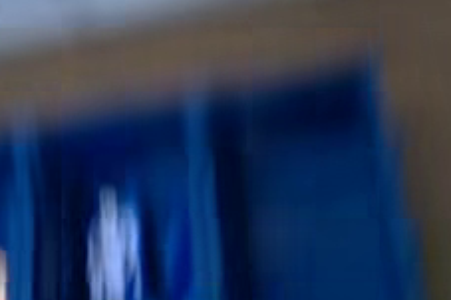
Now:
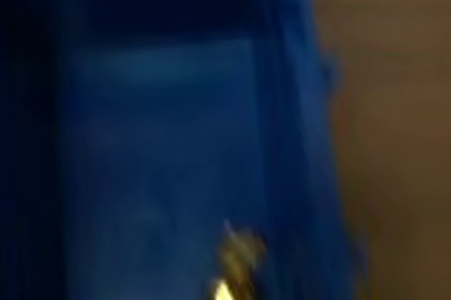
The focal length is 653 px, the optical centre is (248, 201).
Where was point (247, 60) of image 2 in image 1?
[359, 152]
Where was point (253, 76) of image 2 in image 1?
[364, 161]
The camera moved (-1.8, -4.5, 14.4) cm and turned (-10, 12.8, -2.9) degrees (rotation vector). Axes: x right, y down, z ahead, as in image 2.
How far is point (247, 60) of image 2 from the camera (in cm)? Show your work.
Same point in image 1: (359, 152)
Lens distortion: small
Corrected for the turn = (359, 152) rotated by (10, -12.8, 2.9) degrees = (218, 38)
Parallax in x = 218 − 247 = -29 px
Pixels from centre = 218 − 248 = -30 px
Depth = (focal length × move right − pixels from centre × move ahead) / parallax = (653 × (-1.8) − (-30) × 14.4) / (-29) = (-1175.4 − (-432)) / (-29) = -743.4 / (-29) = 25.6 cm
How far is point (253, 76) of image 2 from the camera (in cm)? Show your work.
Same point in image 1: (364, 161)
Lens distortion: small
Corrected for the turn = (364, 161) rotated by (10, -12.8, 2.9) degrees = (222, 48)
Parallax in x = 222 − 253 = -31 px
Pixels from centre = 222 − 248 = -26 px
Depth = (focal length × move right − pixels from centre × move ahead) / parallax = (653 × (-1.8) − (-26) × 14.4) / (-31) = (-1175.4 − (-374.4)) / (-31) = -801 / (-31) = 25.8 cm
